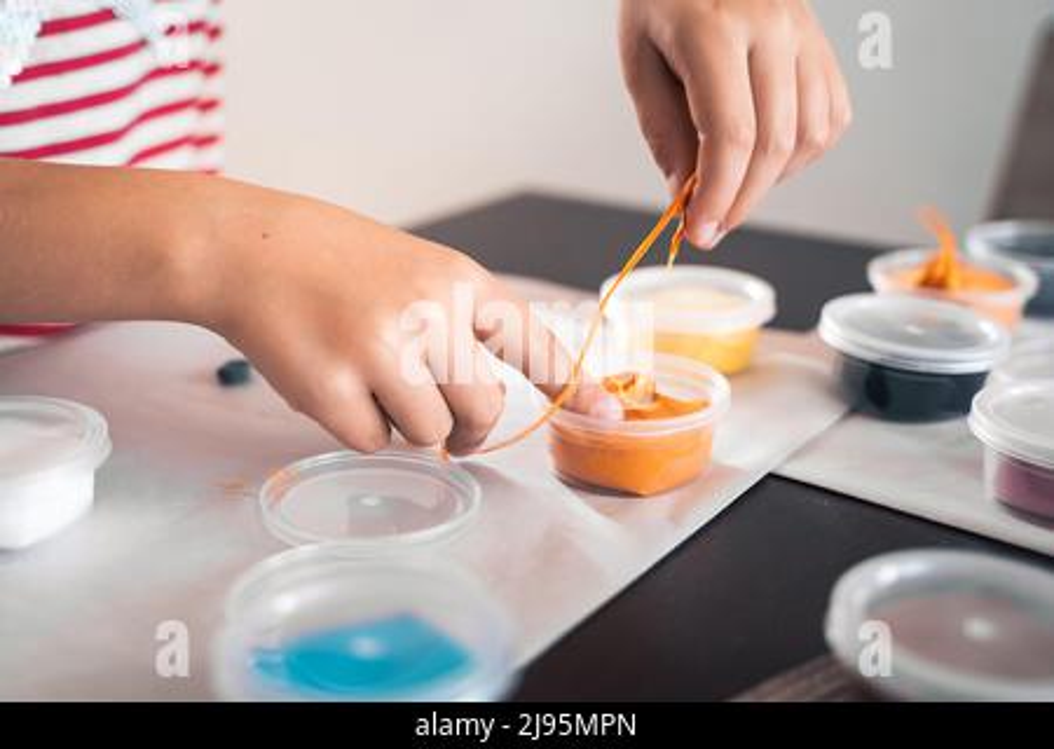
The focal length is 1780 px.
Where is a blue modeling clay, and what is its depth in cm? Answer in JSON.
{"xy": [364, 661], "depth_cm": 44.5}
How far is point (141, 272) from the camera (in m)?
0.504
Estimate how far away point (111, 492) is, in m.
0.544
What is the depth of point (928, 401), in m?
0.606
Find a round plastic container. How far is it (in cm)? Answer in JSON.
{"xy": [361, 633], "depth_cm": 45.5}
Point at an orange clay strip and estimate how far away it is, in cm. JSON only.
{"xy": [603, 307], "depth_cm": 63.7}
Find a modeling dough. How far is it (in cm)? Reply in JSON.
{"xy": [633, 445], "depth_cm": 54.3}
